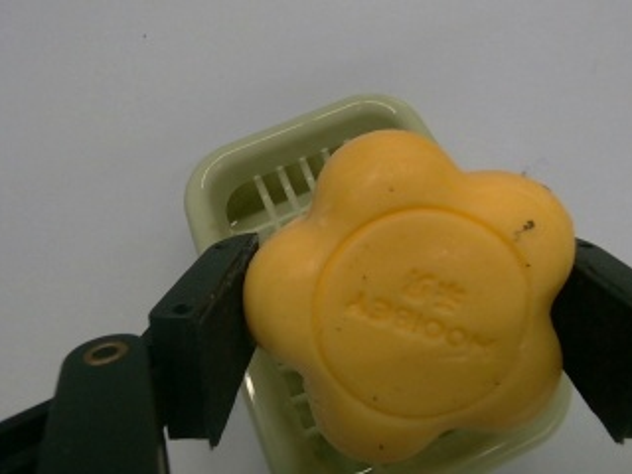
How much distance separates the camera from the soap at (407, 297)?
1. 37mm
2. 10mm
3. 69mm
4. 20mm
3
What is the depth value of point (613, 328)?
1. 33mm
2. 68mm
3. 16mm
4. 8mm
2
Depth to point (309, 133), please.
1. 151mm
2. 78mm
1
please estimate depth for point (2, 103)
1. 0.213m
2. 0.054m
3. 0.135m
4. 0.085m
1
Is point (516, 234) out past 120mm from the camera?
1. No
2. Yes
1
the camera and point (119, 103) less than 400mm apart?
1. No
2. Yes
2
